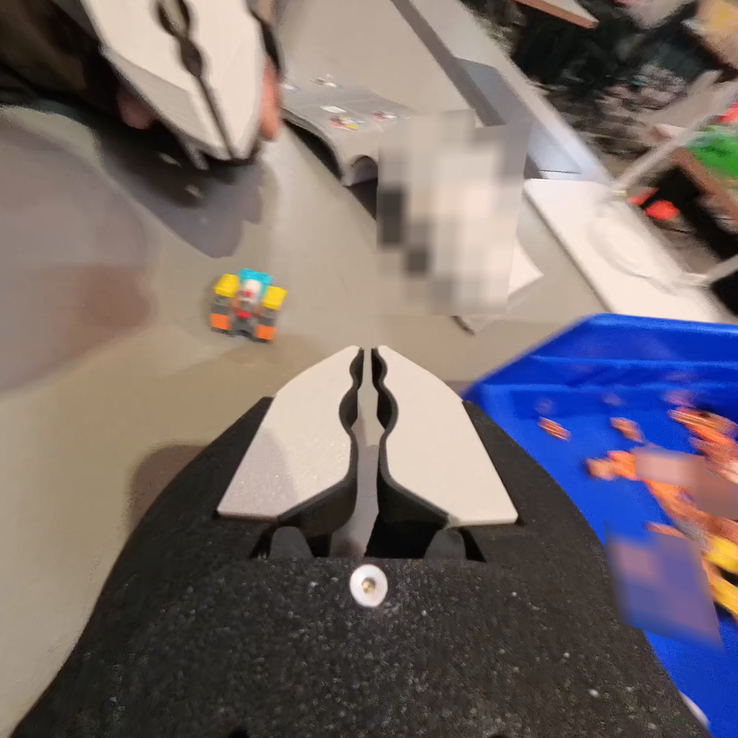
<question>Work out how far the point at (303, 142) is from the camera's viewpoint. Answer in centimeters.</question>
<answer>27.3 centimeters</answer>
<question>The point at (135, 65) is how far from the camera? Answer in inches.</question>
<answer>4.7 inches</answer>
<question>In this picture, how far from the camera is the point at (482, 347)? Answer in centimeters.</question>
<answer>23.3 centimeters</answer>
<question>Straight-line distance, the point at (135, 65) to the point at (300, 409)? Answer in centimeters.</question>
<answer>15.1 centimeters</answer>
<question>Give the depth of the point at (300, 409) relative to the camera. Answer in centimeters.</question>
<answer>9.1 centimeters</answer>
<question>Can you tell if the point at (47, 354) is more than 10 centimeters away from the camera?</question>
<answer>yep</answer>
